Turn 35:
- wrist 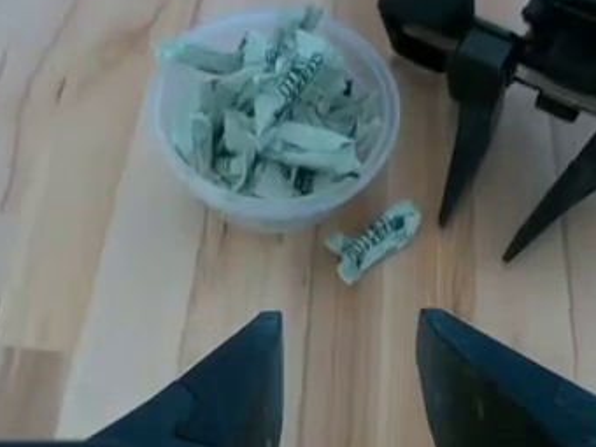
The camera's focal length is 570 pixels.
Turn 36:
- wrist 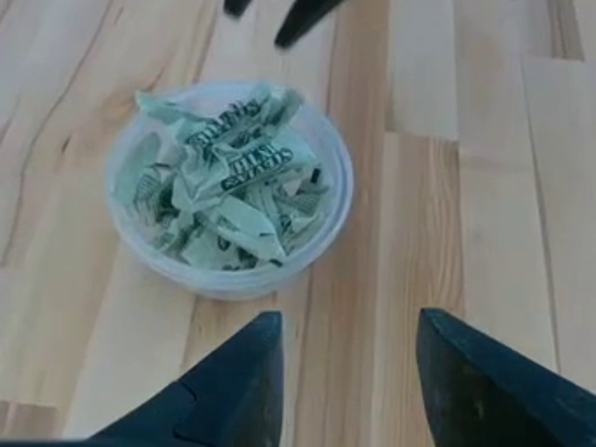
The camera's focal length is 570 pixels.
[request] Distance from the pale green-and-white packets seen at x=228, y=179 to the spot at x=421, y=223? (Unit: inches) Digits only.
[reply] 4.6
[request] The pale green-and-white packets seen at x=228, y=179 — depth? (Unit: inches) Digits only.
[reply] 9.4
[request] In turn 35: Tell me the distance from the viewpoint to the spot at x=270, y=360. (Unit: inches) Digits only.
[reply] 3.3
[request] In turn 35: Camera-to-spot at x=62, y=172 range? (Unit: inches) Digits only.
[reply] 11.1
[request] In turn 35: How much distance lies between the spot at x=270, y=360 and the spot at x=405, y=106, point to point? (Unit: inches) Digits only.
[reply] 9.8
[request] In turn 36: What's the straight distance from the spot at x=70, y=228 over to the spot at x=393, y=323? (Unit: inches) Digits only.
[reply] 6.6
